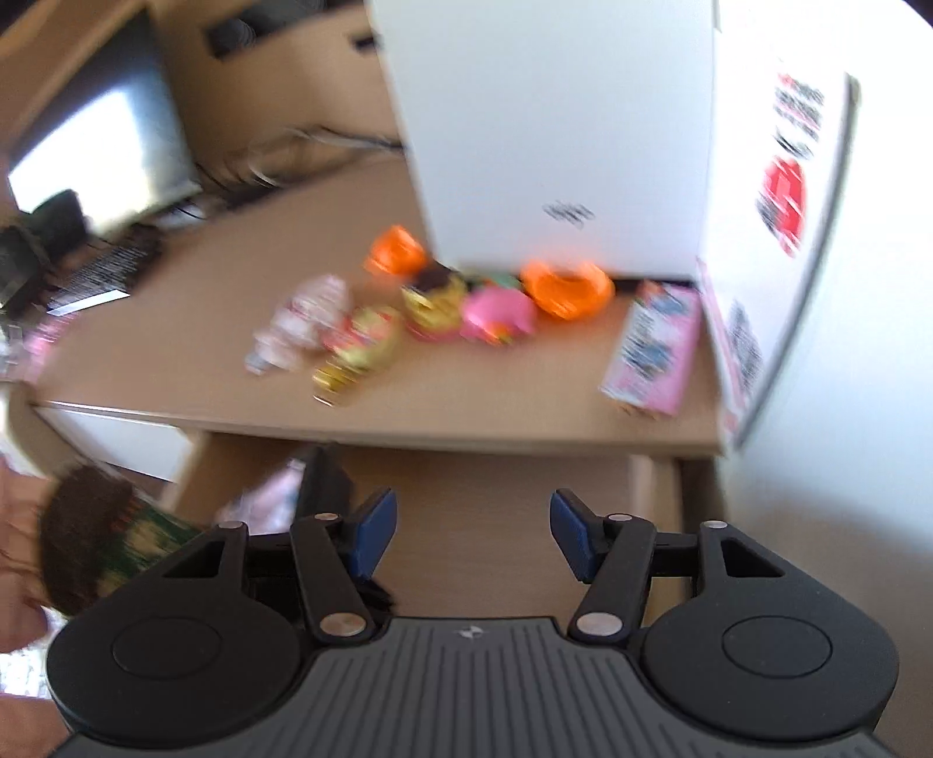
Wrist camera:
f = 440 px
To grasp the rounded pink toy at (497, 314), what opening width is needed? Roughly 5.6 cm.
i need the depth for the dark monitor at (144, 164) Maybe 61.4 cm.
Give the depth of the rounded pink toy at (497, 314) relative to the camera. The camera is 32.1 cm from the rounded pink toy at (497, 314).
